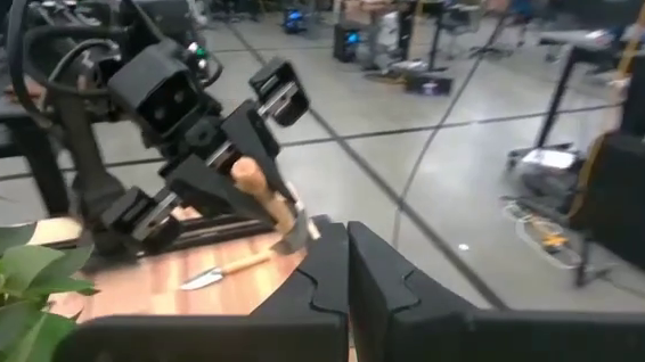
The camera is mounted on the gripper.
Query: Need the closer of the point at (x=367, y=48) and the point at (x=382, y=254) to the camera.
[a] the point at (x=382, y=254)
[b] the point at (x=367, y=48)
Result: a
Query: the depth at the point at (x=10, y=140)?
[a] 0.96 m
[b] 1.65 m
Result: a
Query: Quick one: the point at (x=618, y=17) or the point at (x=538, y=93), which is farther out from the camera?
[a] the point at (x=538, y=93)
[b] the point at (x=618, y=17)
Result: a
